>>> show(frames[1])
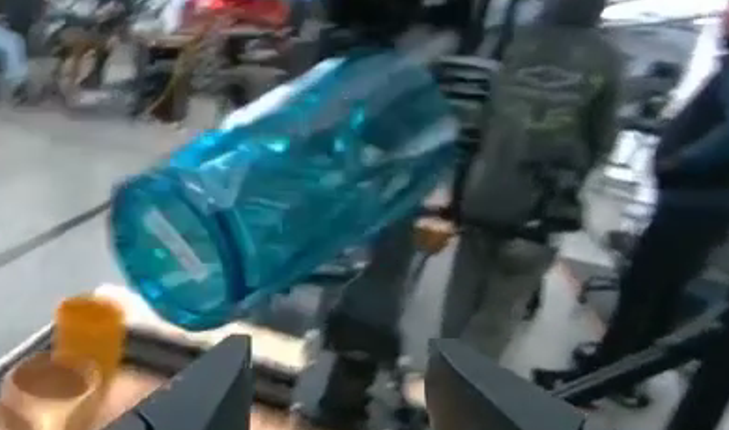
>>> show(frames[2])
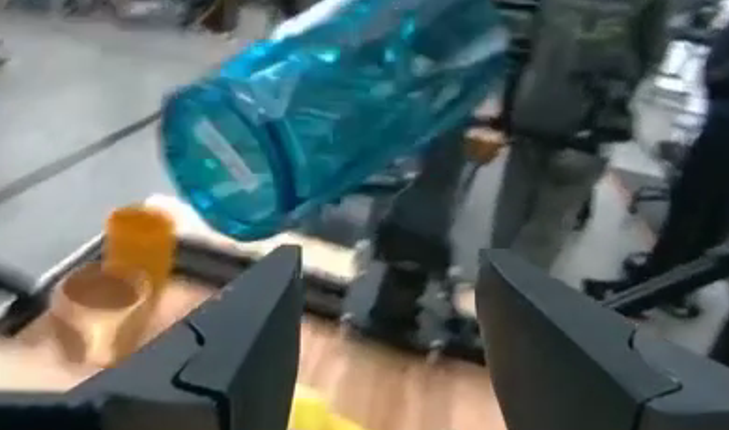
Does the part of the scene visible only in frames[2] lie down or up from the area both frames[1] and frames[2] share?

Down

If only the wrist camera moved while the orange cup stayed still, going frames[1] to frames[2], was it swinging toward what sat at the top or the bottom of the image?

The bottom

